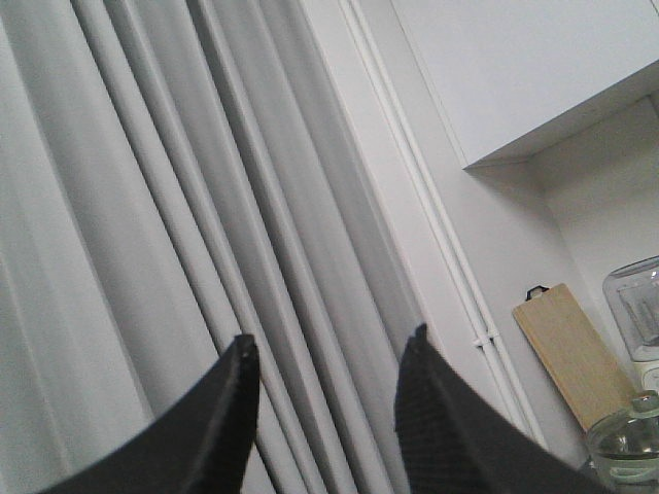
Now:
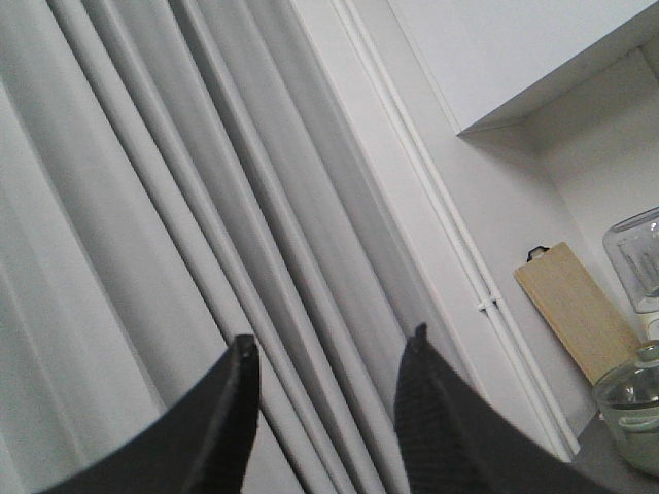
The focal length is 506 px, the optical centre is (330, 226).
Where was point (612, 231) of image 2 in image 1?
[612, 276]
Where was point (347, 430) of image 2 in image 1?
[335, 459]
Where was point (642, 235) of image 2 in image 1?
[641, 282]
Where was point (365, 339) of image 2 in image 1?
[359, 366]
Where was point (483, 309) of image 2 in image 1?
[479, 345]
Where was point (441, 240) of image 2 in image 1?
[442, 272]
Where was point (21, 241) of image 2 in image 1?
[27, 244]
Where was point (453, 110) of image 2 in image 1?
[462, 145]
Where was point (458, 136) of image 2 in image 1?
[465, 170]
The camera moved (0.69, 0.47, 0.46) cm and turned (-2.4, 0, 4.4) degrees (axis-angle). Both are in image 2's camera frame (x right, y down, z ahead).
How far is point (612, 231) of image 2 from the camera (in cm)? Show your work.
In image 1: (612, 276)
Lens distortion: small
Without the rotation = (612, 276) rotated by (2.4, 0, -4.4) degrees = (614, 233)
Shift in x = 614 − 612 = 2 px, too small to triangulate
Depth by eye ≈ 131.0 cm
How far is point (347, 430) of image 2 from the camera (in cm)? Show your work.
In image 1: (335, 459)
Lens distortion: small
Without the rotation = (335, 459) rotated by (2.4, 0, -4.4) degrees = (352, 433)
Shift in x = 352 − 347 = 5 px, too small to triangulate
Depth by eye ≈ 84.6 cm
